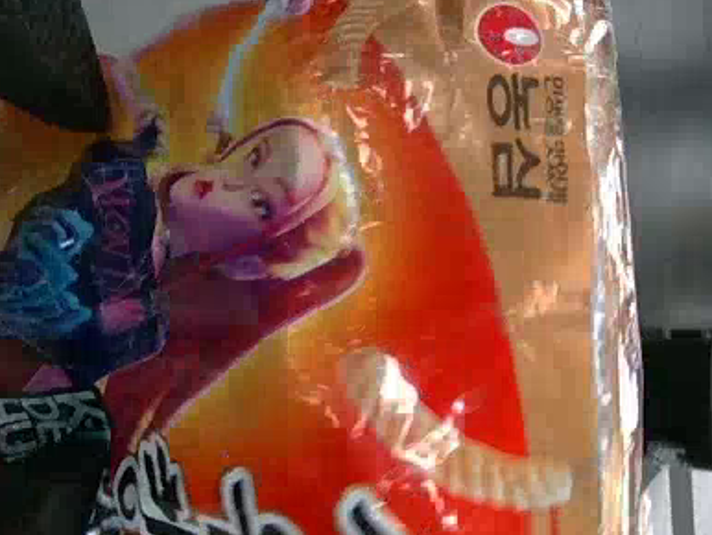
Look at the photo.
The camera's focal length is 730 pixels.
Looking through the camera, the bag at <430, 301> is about 13.1 cm away.
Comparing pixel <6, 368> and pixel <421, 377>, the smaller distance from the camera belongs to pixel <421, 377>.
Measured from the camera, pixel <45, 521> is 12.3 cm away.
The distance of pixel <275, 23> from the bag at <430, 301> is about 6.1 cm.
